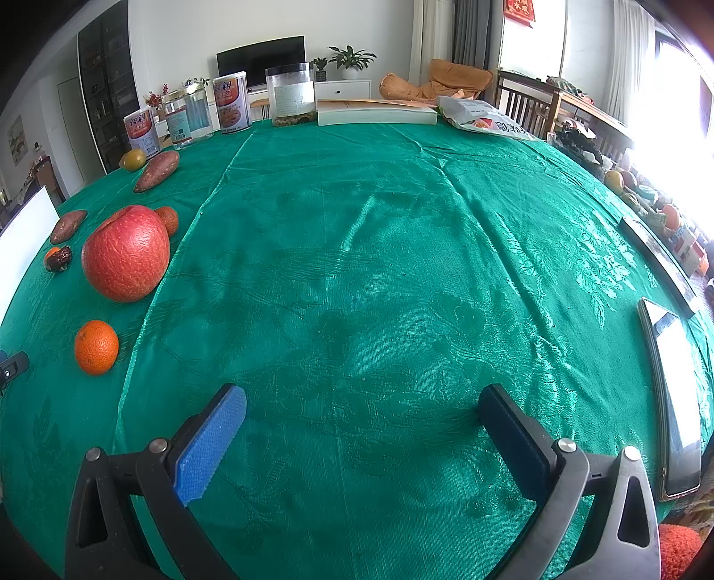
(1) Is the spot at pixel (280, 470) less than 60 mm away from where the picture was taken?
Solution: No.
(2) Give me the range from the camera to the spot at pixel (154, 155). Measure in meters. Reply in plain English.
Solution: From the lens, the spot at pixel (154, 155) is about 0.348 m away.
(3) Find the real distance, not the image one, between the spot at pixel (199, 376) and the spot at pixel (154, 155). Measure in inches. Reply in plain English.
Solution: The distance separating the spot at pixel (199, 376) and the spot at pixel (154, 155) is roughly 19.9 in.
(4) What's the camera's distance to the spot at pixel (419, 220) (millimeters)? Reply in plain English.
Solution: In camera coordinates, the spot at pixel (419, 220) has a depth of 177 mm.
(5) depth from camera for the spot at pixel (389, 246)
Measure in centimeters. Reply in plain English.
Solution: Relative to the camera, the spot at pixel (389, 246) sits at a depth of 15.9 cm.
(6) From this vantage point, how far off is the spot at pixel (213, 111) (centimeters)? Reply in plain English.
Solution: The spot at pixel (213, 111) appears at a camera distance of 35.9 cm.
